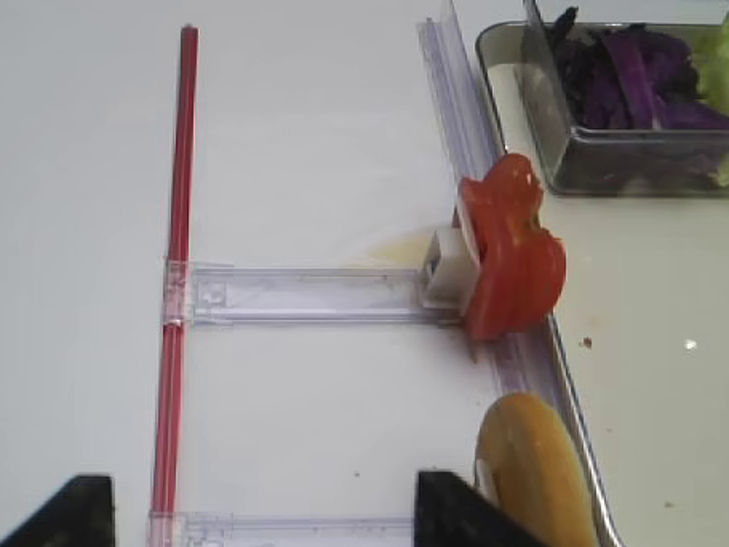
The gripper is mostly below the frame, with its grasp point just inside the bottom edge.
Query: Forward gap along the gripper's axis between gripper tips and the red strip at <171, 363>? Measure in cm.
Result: 25.4
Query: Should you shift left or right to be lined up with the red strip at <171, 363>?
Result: left
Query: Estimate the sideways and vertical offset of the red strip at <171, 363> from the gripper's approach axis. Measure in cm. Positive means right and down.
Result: [-4.3, 7.9]
